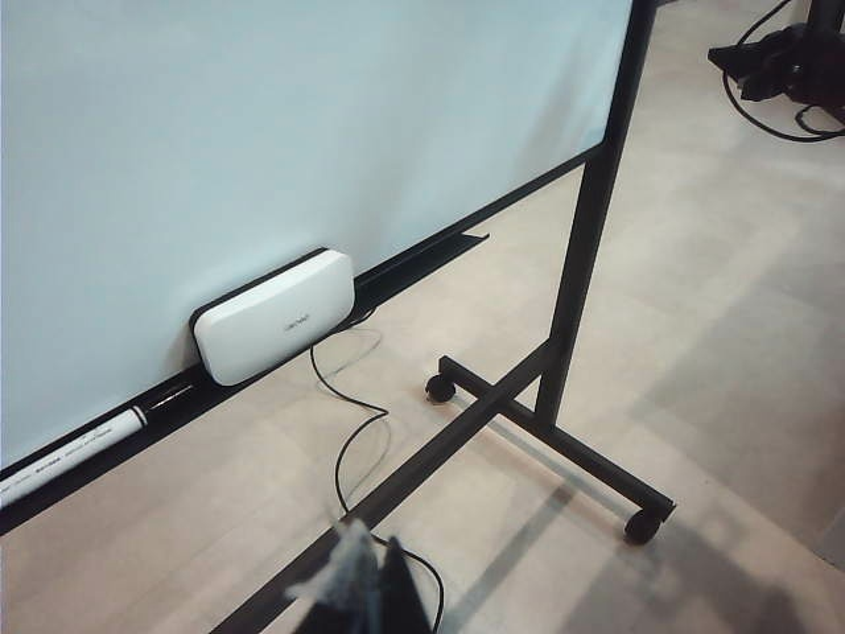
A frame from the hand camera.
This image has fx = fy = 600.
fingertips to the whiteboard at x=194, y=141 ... 325 millimetres
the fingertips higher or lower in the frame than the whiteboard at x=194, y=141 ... lower
